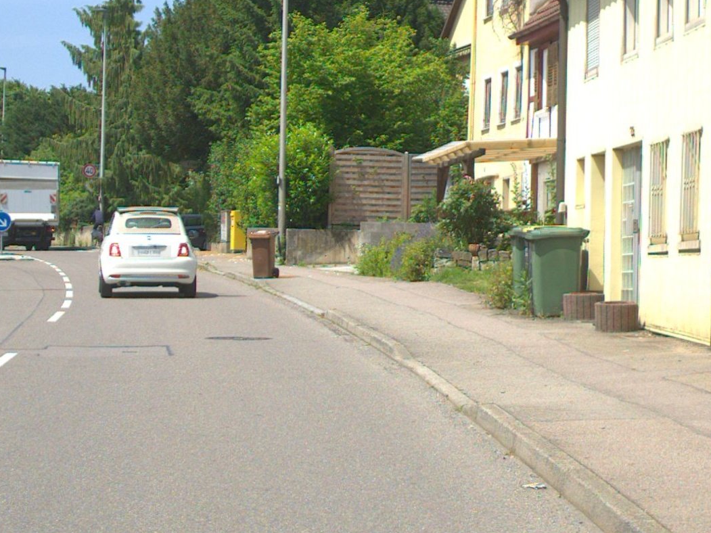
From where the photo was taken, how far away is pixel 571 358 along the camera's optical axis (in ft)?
70.3

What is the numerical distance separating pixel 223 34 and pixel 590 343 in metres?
52.1

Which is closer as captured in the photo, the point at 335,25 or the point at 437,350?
the point at 437,350

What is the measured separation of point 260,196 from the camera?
70803mm

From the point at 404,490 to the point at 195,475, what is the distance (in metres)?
1.26

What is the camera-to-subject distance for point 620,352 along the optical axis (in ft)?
71.9

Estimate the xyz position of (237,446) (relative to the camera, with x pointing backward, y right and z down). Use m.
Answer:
(-14.70, -0.75, 1.14)

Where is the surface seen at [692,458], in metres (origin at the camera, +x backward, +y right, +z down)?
(-12.76, 1.85, 1.05)

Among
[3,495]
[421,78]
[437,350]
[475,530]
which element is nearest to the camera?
[475,530]

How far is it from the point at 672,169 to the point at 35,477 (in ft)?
43.8

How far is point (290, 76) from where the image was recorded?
208ft

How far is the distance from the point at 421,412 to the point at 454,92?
5321 cm

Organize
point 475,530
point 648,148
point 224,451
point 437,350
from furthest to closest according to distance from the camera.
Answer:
1. point 648,148
2. point 437,350
3. point 224,451
4. point 475,530

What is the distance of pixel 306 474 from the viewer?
43.2 feet

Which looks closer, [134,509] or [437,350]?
[134,509]

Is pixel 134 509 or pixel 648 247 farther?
pixel 648 247

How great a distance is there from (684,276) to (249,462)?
1125 cm

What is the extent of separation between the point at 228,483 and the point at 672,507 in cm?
281

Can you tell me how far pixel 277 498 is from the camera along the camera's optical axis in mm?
11995

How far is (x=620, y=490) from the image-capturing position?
1144 centimetres

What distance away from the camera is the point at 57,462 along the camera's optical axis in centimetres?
1353

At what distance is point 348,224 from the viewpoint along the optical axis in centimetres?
5730

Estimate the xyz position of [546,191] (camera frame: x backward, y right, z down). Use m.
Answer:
(-40.83, 3.35, -1.31)
